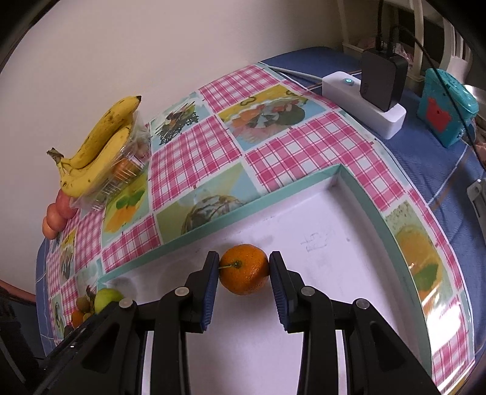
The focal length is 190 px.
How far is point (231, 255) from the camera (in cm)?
12.4
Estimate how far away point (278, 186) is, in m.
0.170
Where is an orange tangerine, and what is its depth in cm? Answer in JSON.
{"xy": [244, 269], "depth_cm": 11.6}
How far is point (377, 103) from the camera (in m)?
0.139
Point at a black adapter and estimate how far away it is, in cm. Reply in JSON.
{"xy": [369, 97], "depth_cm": 14.3}
